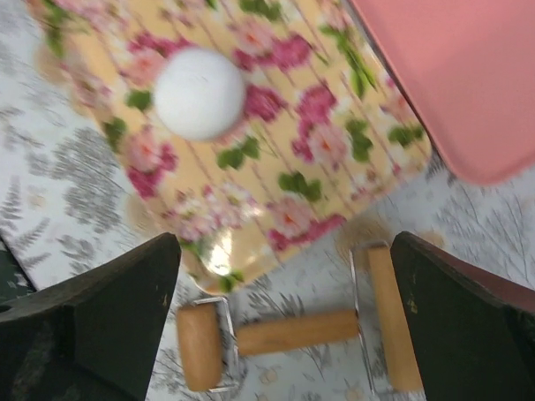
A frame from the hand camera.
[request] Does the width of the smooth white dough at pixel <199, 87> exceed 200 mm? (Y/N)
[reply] N
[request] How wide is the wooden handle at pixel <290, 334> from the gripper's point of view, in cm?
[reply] 2.1 cm
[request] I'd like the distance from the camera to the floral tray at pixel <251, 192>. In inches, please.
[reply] 12.0 in
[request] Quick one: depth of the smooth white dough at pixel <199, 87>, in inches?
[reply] 10.7 in
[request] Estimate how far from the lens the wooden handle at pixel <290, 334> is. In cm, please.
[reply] 27.9 cm
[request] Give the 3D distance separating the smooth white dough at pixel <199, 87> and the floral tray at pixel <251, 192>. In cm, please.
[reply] 8.9 cm
